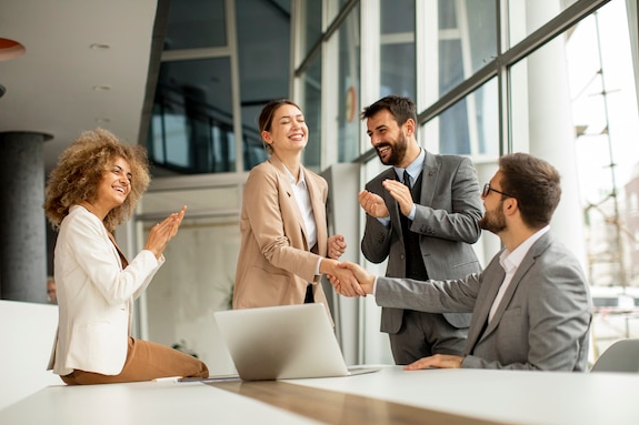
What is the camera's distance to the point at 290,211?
329 centimetres

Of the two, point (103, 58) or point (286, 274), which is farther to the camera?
point (103, 58)

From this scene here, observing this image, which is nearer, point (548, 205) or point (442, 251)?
point (548, 205)

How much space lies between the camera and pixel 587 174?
3942 millimetres

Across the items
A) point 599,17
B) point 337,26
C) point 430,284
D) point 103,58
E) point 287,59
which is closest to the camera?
point 430,284

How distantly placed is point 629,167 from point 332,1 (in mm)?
6921

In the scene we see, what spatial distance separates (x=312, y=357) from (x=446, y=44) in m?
4.37

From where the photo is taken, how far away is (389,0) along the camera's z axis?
7.53 meters

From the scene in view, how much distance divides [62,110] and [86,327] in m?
7.23

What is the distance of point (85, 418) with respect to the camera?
3.92 feet

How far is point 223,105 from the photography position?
41.8ft

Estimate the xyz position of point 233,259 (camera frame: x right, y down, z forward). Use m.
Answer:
(-1.31, 0.71, 12.70)

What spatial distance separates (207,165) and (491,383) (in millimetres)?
11631

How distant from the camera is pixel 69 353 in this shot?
2.61 meters

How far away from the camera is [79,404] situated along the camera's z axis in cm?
150

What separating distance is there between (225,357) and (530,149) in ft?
28.2

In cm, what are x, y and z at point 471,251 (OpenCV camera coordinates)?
(63, 16, 342)

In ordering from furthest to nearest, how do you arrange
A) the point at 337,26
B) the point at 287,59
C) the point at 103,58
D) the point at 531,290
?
1. the point at 287,59
2. the point at 337,26
3. the point at 103,58
4. the point at 531,290

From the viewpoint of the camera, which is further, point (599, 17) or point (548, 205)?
point (599, 17)

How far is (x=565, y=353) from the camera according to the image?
216cm

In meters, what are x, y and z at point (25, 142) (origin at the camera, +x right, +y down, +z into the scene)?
(-3.63, -0.86, 10.17)

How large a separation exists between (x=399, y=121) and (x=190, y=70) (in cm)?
963

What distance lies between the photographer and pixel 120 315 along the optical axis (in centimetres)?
274
